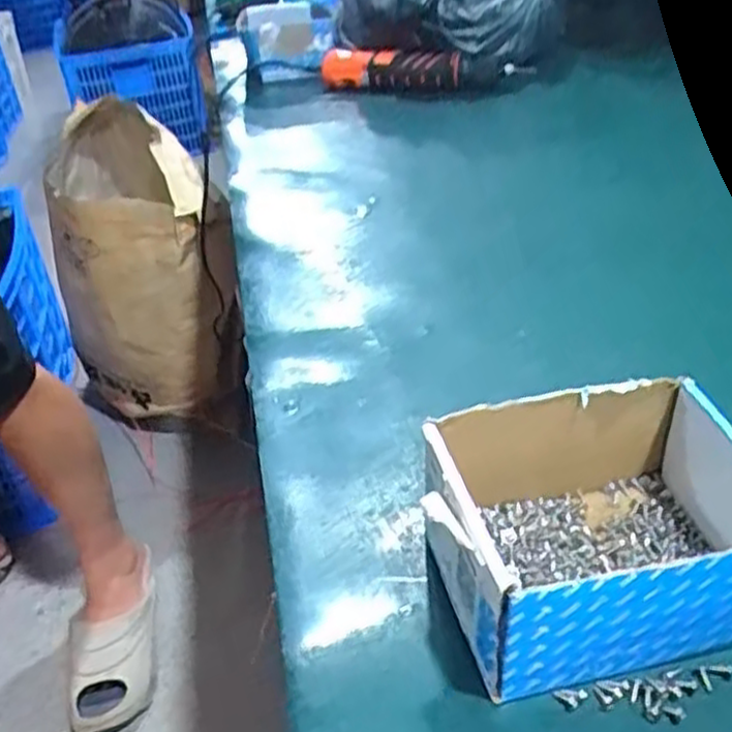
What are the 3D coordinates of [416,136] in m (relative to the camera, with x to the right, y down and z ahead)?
(0.051, -0.234, 0.797)

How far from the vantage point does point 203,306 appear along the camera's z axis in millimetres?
1248

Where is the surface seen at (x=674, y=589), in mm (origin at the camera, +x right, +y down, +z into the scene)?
(118, 85, 297)

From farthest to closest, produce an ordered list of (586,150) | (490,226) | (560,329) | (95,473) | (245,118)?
(95,473) → (245,118) → (586,150) → (490,226) → (560,329)

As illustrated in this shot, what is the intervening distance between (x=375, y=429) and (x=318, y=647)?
0.142 metres

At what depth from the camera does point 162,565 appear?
1.304m

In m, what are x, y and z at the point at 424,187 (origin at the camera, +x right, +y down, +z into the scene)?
(0.053, -0.161, 0.705)

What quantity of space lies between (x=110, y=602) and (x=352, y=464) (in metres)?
0.852

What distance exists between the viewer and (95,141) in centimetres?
119.2

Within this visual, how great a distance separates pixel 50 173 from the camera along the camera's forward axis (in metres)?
1.216

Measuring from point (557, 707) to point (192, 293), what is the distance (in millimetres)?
1031

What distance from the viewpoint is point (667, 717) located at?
315mm

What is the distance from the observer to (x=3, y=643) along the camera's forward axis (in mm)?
1214

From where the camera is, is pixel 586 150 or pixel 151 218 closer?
pixel 586 150

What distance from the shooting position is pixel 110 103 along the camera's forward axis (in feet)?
3.742

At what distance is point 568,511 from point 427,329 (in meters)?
0.182

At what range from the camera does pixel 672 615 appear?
1.013 ft

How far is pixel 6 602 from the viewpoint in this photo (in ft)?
4.188

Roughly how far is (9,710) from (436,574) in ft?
3.293

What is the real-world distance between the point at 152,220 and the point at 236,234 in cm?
54.9

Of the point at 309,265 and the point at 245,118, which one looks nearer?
the point at 309,265

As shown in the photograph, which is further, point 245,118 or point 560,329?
point 245,118

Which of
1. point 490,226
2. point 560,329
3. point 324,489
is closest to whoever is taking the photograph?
point 324,489
